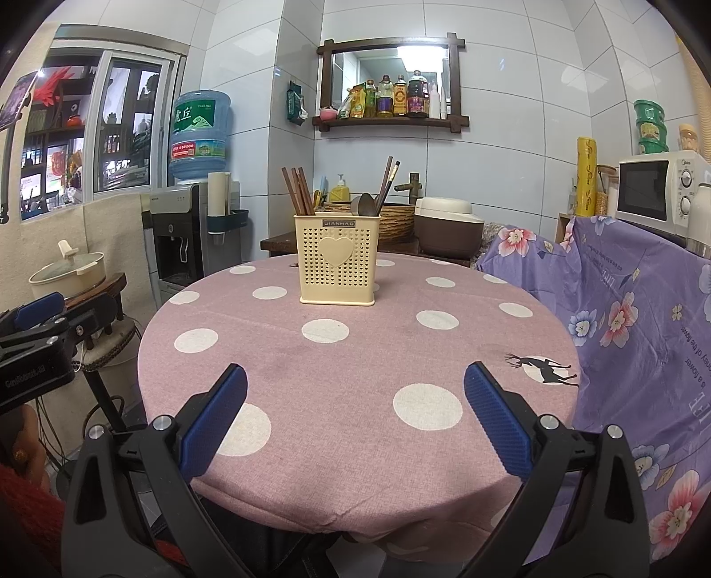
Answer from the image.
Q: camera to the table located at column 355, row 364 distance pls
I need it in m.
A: 0.319 metres
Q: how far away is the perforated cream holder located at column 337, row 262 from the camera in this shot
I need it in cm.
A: 45.6 centimetres
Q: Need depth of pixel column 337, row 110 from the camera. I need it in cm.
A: 121.3 centimetres
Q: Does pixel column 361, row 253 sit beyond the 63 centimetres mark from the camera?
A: no
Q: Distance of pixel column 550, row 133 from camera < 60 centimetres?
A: no
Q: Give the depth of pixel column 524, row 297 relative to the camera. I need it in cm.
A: 53.3 centimetres
